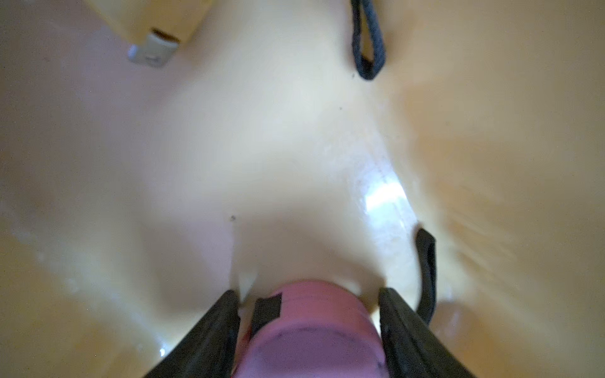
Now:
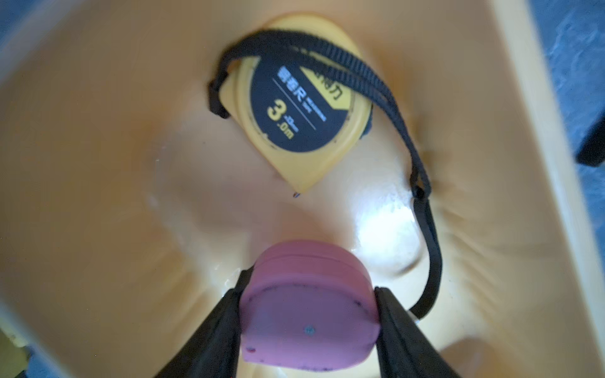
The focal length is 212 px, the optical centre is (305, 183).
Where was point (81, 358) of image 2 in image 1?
out of view
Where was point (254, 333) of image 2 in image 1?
moved
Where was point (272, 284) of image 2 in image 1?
moved
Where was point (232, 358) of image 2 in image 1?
on the gripper
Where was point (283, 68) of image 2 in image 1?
out of view
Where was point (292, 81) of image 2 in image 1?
out of view
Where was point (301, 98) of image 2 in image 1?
out of view
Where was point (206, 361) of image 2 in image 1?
on the gripper
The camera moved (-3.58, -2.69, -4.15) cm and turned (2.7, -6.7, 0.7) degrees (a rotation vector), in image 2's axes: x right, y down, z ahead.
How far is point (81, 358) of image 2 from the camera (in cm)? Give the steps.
Match in image 1: out of view, so can't triangulate
Estimated depth ~ 7.2 cm
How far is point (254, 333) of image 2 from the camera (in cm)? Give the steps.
Match in image 1: it moved, so can't triangulate
Estimated depth ~ 8.6 cm
